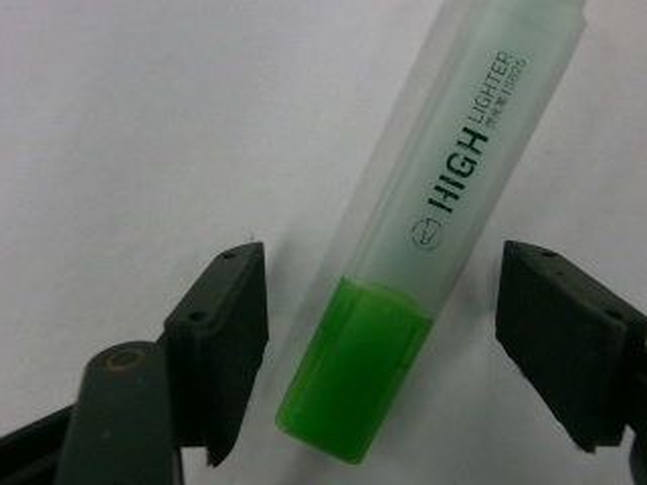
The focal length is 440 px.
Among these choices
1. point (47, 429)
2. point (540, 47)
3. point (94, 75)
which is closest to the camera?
point (47, 429)

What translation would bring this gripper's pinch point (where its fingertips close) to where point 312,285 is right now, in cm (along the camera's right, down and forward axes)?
(-1.9, 0.4, 0.0)

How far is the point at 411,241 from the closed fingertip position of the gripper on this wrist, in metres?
0.02

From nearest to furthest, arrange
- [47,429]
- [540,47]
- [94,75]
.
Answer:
[47,429], [540,47], [94,75]

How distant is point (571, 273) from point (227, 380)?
62 millimetres

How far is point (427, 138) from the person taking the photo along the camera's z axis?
9.7cm

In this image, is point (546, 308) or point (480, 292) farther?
point (480, 292)

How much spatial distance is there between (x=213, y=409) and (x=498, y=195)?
0.252 ft

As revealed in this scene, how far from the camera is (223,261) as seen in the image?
0.285 ft

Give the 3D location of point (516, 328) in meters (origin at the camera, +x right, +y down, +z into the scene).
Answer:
(0.039, 0.017, 0.087)

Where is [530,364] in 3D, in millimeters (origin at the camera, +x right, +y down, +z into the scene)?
(40, 24, 83)

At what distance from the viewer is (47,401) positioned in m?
0.12

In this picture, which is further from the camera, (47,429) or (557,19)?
(557,19)

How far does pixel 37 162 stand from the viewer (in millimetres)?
117

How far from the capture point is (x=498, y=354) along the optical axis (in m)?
0.11

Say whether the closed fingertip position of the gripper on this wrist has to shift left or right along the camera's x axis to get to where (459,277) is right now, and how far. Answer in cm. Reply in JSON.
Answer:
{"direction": "right", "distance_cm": 1.9}

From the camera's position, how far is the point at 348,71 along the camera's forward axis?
110 mm

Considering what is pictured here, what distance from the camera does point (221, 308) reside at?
0.07 metres

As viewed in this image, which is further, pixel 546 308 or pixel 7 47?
pixel 7 47

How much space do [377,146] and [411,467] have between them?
8.4cm

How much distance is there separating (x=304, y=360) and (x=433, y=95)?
6.9 cm

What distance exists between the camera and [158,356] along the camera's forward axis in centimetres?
6.4

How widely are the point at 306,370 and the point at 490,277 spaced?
5.1cm

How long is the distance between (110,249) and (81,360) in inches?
1.21

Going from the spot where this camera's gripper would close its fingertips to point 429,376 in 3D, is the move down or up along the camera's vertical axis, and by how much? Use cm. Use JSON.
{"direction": "down", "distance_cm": 2.7}

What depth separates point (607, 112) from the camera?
0.10m

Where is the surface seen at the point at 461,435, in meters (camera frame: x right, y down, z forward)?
(0.036, 0.050, 0.112)
